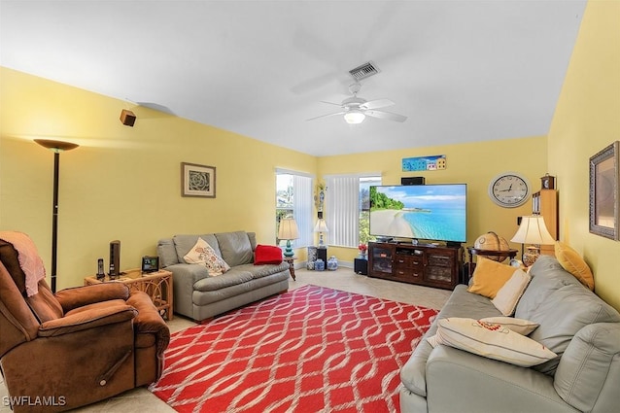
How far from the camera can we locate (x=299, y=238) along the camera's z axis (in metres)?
6.08

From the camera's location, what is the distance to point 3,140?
257 cm

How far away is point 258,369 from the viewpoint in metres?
2.30

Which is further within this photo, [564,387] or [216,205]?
[216,205]

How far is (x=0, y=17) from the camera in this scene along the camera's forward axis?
2129 millimetres

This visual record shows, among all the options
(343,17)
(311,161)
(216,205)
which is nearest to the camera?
(343,17)

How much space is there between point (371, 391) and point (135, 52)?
3.46m

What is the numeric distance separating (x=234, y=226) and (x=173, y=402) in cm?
300

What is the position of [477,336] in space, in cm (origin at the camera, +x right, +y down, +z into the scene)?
(83, 65, 141)

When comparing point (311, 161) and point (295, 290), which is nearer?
point (295, 290)

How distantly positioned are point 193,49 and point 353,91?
172 cm

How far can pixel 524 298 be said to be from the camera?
2.15 metres

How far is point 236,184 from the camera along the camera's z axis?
187 inches

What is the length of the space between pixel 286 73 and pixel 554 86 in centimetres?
310

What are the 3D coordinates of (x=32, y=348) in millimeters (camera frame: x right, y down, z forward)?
(-1667, 851, 1703)

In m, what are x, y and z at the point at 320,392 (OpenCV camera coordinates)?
(0.07, 1.33, 2.03)

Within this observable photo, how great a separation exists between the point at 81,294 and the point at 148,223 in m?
1.34

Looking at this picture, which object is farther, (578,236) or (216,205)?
(216,205)

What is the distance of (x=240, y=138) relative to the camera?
479cm

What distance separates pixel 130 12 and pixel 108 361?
253 centimetres

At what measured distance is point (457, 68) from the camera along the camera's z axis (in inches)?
120

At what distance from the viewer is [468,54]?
2818 millimetres

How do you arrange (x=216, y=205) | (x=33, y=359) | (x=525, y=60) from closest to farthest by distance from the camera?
(x=33, y=359) → (x=525, y=60) → (x=216, y=205)
